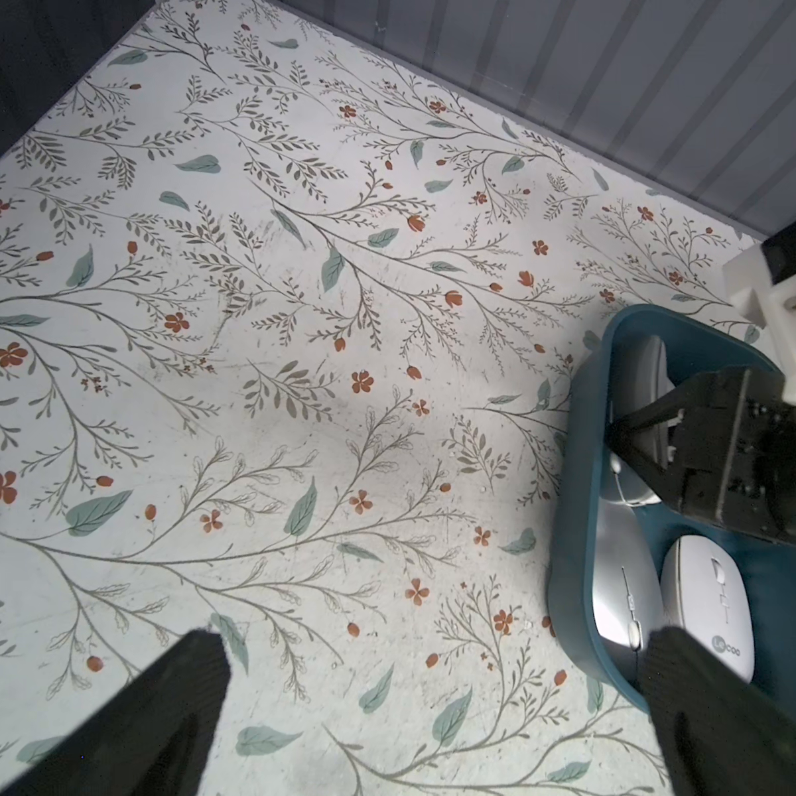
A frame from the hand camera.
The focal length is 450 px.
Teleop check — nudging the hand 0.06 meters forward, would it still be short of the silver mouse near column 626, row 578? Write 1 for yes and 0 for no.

1

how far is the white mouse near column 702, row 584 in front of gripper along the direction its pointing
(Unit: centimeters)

14.8 centimeters.

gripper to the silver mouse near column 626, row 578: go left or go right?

Right.

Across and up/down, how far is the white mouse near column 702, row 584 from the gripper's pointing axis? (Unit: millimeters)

Right: 180 millimeters, down: 148 millimeters.

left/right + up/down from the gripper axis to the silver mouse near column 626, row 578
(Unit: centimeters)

Right: 12.4 centimeters, down: 13.5 centimeters.

